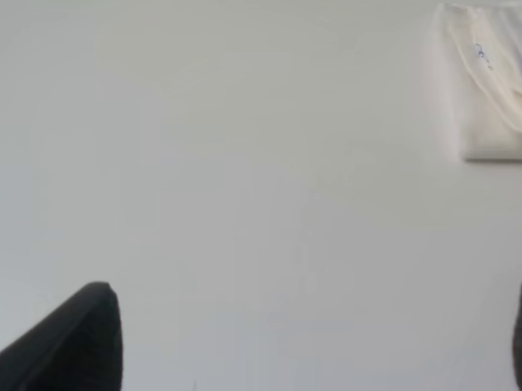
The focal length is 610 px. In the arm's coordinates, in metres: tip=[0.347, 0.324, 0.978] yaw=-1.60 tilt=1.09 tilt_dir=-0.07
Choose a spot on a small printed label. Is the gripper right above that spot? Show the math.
Small printed label: at (483, 56)
Going straight down, the gripper lands: below the picture
Gap right in the picture ≈ 0.174 m
Gap up in the picture ≈ 0.328 m
Picture right, in the arm's axes = (cos(yaw), sin(yaw)) = (cos(-1.60), sin(-1.60)) = (-0.029, -1.000)
Picture up, in the arm's axes = (-sin(yaw), cos(yaw)) = (1.000, -0.029)
Move = gap right × picture right + gap up × picture up = 0.174 × (-0.029, -1.000) + 0.328 × (1.000, -0.029) = (0.323, -0.184) m
Goal = tip + move = (0.347, 0.324) + (0.323, -0.184) = (0.670, 0.140) m
Distance to move = √(0.323² + (-0.184)²) = 0.372 m
Lined up (within 0.02 m)? 0.372 ≥ 0.02, so no
